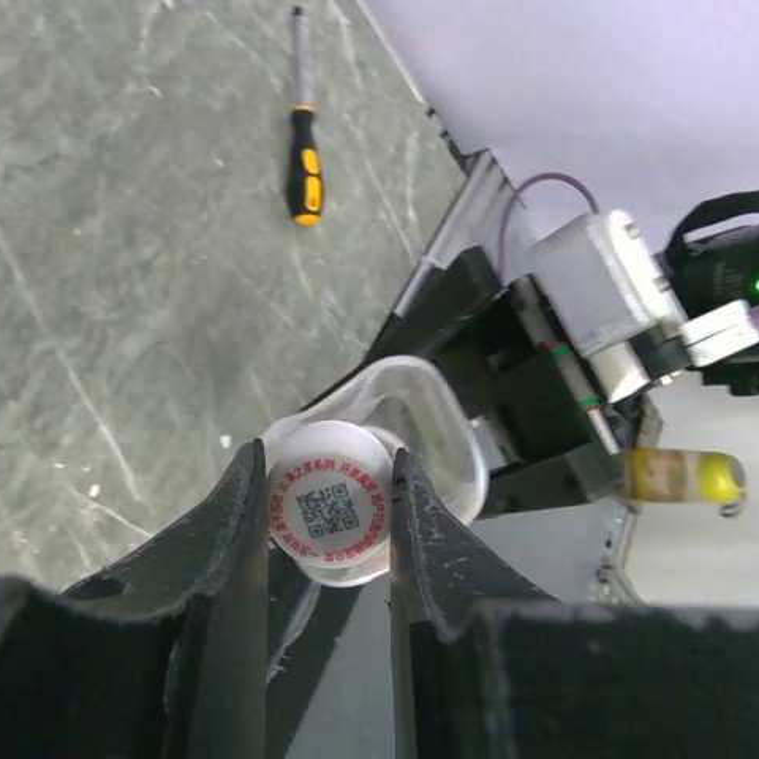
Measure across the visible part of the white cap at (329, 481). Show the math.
Real size ≈ 3.0 cm
Opposite edges: (324, 568), (333, 421)
Size in pixels = √((333 − 324)² + (568 − 421)²) = 147 px
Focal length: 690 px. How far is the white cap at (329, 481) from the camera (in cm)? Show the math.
Depth = focal length × real size ÷ size in pixels = 690 × 3.0 ÷ 147 = 14.1 cm
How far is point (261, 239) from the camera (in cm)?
56.3
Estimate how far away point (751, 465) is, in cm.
145.1
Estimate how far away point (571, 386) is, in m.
0.27
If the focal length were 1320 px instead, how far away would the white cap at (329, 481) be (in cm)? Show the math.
Depth = focal length × real size ÷ size in pixels = 1320 × 3.0 ÷ 147 = 26.9 cm
